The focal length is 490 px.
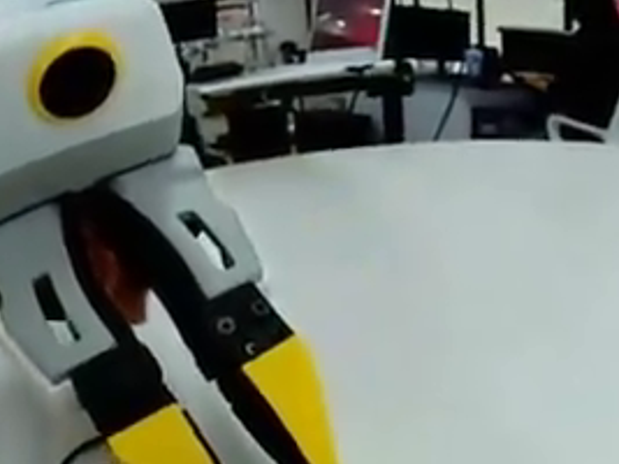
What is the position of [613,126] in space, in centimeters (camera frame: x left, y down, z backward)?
(-104.4, -43.3, -146.9)

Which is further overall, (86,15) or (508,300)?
(508,300)

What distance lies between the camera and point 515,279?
0.29m

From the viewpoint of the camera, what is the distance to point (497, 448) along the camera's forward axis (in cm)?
16.1

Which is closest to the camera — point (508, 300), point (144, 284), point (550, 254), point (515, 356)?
point (144, 284)

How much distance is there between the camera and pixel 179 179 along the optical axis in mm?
167

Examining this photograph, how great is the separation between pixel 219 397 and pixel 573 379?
0.16m

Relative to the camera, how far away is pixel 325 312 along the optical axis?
26.0cm

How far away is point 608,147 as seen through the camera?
0.80 metres

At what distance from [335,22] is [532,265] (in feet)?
2.03

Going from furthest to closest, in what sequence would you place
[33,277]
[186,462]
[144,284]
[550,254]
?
[550,254] > [144,284] > [33,277] > [186,462]

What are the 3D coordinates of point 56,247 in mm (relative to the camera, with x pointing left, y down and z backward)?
(77, 1, -137)

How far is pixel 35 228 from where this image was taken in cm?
13.9

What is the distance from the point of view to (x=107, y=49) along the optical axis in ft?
0.42

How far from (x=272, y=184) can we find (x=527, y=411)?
37.4cm

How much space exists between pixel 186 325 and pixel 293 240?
0.702 ft

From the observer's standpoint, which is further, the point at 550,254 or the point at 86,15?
the point at 550,254

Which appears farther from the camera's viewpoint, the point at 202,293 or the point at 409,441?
the point at 409,441

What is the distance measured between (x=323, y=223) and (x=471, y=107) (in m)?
1.73

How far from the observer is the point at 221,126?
11.675 ft

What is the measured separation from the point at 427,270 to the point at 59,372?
23.9 cm

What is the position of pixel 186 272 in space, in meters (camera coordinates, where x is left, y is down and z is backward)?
(0.038, 0.012, -0.148)

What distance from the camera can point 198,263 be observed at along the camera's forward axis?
0.15 meters
